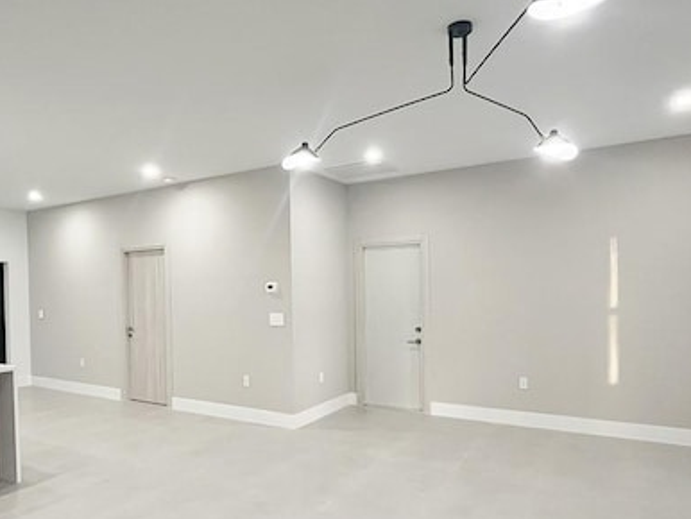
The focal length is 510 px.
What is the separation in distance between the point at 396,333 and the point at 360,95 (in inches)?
133

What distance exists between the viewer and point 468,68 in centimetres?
347

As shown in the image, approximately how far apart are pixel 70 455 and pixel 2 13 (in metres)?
3.62

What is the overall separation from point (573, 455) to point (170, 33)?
4.59 metres

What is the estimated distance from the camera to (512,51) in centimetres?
321

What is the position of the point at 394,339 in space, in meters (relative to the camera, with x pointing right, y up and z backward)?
(0.58, -1.01, -6.42)

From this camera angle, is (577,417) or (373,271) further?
(373,271)

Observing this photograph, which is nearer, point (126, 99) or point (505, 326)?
point (126, 99)

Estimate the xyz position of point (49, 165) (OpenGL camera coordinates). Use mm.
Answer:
(-3118, 984, -5180)

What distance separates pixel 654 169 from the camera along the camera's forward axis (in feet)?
17.6

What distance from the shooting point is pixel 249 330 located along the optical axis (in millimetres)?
5756

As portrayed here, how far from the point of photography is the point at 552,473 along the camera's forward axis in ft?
13.8

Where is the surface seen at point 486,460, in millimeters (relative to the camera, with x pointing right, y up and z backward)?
(1199, -1761, -4490)

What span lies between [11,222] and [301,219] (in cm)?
515

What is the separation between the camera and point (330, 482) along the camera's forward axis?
152 inches

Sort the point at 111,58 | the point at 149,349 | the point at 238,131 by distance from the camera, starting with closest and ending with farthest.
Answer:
the point at 111,58
the point at 238,131
the point at 149,349

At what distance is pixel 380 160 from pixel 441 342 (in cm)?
220

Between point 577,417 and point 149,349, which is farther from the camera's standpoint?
point 149,349

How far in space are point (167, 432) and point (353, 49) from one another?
4.11m

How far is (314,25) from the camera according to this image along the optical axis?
2.78 metres

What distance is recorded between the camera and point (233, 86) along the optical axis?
3477 mm

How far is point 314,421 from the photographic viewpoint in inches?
224

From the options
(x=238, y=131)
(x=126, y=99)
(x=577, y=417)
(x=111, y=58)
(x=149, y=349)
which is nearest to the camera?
(x=111, y=58)
